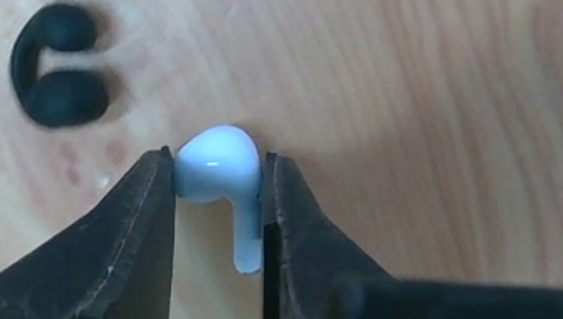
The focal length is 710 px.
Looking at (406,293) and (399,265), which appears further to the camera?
(399,265)

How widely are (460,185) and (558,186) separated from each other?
0.064ft

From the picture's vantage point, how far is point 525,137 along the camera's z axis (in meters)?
0.15

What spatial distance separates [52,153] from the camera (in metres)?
0.16

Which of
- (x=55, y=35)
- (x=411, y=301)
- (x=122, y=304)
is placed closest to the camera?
(x=411, y=301)

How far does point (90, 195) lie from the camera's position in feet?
0.52

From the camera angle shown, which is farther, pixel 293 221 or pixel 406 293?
pixel 293 221

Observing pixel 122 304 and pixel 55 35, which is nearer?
pixel 122 304

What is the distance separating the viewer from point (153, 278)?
130 millimetres

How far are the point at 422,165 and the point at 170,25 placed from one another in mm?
61

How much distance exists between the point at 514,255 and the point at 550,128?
27 mm

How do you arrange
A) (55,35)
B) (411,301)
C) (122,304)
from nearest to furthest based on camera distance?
(411,301), (122,304), (55,35)

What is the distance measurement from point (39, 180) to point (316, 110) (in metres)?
0.06

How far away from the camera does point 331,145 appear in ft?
0.50

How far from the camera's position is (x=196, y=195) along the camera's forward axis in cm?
15.0

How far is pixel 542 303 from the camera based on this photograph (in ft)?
0.12

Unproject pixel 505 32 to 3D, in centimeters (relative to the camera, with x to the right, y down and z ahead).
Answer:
(4.5, -2.6, 14.6)

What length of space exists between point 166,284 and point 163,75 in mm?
44

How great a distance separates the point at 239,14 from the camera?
0.15 meters

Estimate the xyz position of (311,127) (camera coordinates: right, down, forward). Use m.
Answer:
(0.006, -0.007, 0.152)

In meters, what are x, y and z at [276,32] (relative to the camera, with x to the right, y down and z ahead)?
(-0.001, -0.027, 0.149)

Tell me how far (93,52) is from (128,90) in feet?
0.04

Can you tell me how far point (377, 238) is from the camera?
0.509 feet
